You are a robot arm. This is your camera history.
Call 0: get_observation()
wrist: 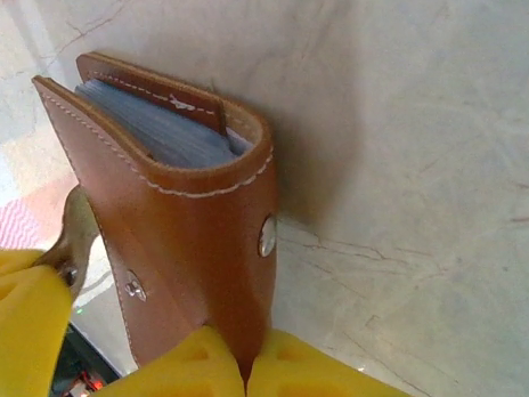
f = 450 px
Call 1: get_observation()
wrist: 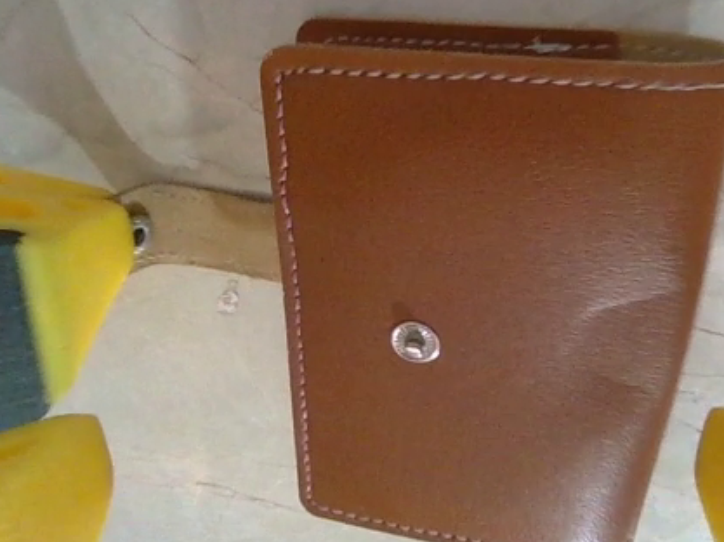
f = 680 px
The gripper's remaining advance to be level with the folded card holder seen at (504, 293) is 2.8 cm.
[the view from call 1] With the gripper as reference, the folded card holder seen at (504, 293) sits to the right.
